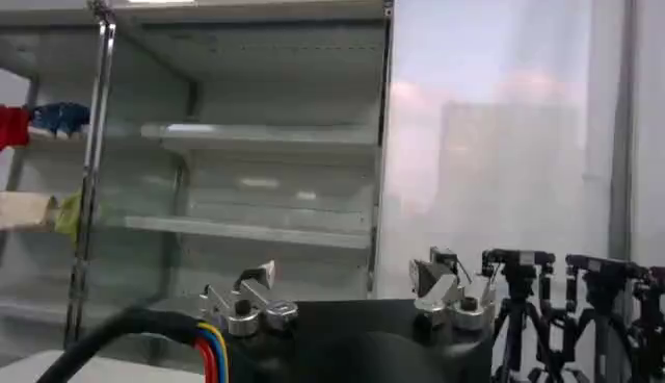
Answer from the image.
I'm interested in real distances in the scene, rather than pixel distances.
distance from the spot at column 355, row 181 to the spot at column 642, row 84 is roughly 1.40 m
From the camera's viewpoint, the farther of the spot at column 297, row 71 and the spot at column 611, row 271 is the spot at column 297, row 71.
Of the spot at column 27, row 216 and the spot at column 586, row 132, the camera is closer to the spot at column 27, row 216.
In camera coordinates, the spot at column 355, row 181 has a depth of 1.52 m.
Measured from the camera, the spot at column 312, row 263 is 1.49 m away.
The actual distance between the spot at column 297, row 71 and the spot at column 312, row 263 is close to 0.84 m.
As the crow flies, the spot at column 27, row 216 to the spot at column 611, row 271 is 2.07 m.
